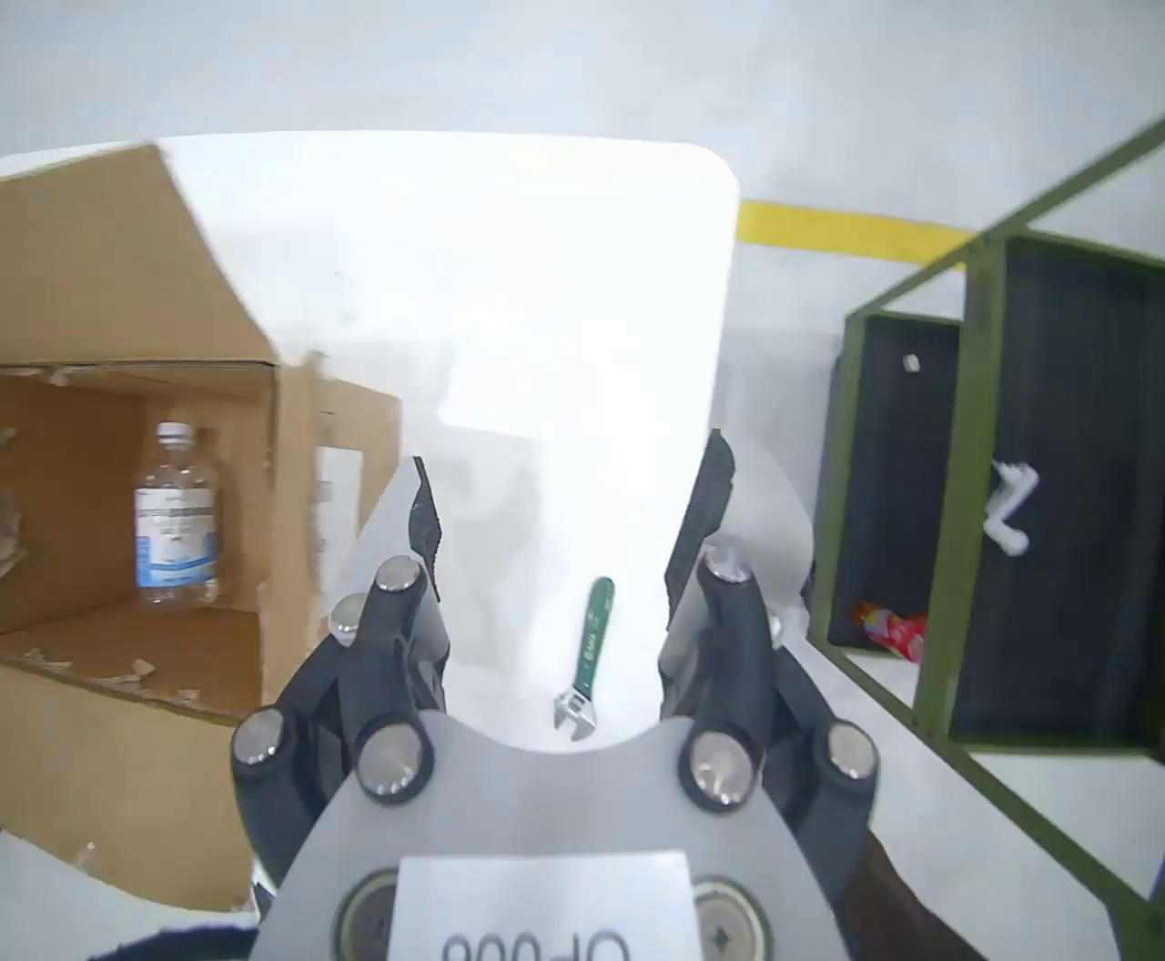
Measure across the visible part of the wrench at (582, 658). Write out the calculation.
Actual span ≈ 13.4 cm
Endpoints: (573, 724), (593, 583)
Span in pixels = sqrt((593 - 573)^2 + (724 - 583)^2) = 142 px
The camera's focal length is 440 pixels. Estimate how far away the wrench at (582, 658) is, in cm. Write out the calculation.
Depth = focal length * actual span / span in pixels = 440 * 13.4 / 142 = 41.5 cm
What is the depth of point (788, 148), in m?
0.977
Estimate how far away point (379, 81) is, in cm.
106.6
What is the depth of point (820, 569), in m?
0.857
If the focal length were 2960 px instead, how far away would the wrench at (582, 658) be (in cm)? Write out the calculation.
Depth = focal length * actual span / span in pixels = 2960 * 13.4 / 142 = 279.3 cm
